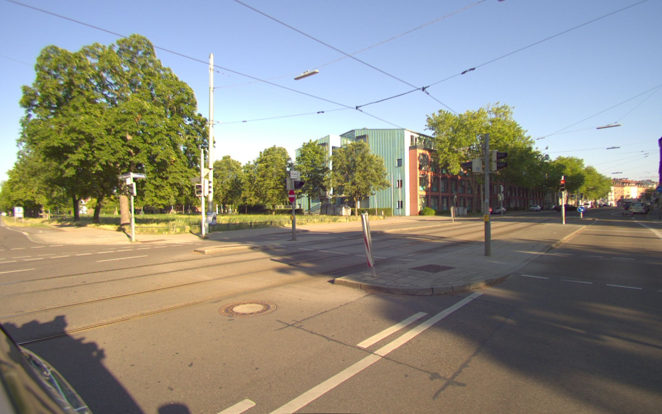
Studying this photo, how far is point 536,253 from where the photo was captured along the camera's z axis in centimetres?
1075

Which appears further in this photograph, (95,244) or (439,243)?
(95,244)

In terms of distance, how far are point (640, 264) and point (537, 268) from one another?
3.02 meters

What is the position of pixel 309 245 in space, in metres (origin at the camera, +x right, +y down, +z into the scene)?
(-0.65, 1.53, 13.73)

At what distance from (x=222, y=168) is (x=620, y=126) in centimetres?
5500

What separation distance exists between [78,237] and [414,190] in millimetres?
44201

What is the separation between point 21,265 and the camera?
33.0 ft

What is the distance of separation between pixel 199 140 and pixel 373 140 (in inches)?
1476

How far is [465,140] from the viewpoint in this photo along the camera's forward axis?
49.4 metres

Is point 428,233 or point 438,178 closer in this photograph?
point 428,233

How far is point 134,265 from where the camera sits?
9431 millimetres

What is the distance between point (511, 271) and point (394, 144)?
48270 millimetres

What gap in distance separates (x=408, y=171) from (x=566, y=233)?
122ft

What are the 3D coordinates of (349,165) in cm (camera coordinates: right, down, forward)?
(278, -468, 4108)

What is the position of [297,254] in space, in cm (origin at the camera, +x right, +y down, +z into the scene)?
(-94, 154, 1117)

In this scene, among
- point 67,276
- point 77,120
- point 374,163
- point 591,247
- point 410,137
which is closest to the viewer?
point 67,276

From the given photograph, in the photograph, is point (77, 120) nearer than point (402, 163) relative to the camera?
Yes

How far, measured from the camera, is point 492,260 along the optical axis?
9.35 metres

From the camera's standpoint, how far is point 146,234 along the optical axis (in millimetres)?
20097

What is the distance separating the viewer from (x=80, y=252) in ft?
44.5

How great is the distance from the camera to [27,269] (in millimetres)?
9099

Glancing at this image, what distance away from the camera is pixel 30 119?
2031 cm

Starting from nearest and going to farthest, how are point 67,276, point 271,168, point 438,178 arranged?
point 67,276 < point 271,168 < point 438,178
